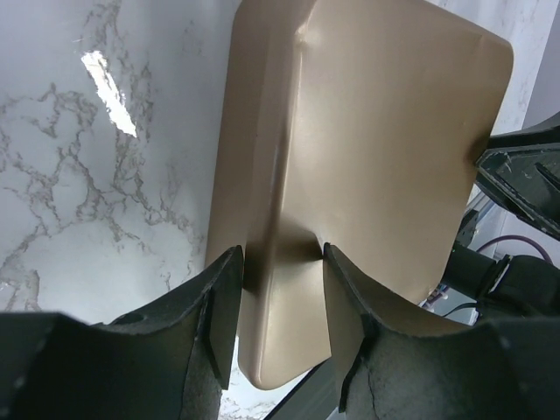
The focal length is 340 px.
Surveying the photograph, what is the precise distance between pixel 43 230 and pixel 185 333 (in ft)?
0.34

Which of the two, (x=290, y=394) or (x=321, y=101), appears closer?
(x=321, y=101)

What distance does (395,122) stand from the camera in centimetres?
15.1

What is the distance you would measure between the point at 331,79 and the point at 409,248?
125 millimetres

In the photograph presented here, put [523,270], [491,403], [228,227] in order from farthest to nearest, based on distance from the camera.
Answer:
[523,270] → [228,227] → [491,403]

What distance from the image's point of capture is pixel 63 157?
129mm

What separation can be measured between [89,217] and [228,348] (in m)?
0.08

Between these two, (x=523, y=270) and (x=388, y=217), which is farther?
(x=523, y=270)

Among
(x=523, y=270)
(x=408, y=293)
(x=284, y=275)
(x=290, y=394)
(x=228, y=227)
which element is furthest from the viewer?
(x=523, y=270)

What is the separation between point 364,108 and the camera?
135 mm

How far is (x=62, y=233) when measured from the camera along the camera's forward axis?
0.14 m

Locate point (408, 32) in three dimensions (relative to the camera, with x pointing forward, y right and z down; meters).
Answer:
(0.136, 0.049, -0.071)

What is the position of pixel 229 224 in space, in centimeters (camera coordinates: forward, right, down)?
(16.3, -2.6, 0.6)

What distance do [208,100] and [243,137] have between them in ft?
0.10

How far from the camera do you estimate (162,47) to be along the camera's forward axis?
139 millimetres

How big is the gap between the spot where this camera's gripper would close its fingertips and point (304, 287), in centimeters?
1.8

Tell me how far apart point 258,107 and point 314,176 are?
0.03 metres

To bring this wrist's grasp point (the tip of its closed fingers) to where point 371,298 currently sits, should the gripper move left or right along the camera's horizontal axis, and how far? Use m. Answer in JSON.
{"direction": "right", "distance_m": 0.024}

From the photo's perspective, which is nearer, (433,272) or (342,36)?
(342,36)

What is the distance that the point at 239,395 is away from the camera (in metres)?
0.28

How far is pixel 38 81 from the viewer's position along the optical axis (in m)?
0.12

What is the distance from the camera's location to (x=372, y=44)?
125 millimetres

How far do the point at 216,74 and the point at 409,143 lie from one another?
0.319 feet

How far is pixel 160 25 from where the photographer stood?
0.443ft

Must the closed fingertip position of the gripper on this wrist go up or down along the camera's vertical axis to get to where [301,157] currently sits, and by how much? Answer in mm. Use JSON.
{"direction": "up", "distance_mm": 38}

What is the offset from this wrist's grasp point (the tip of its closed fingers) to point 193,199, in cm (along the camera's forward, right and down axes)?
(2.7, -4.5, -2.4)

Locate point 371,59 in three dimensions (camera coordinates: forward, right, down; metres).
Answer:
(0.127, 0.032, -0.057)
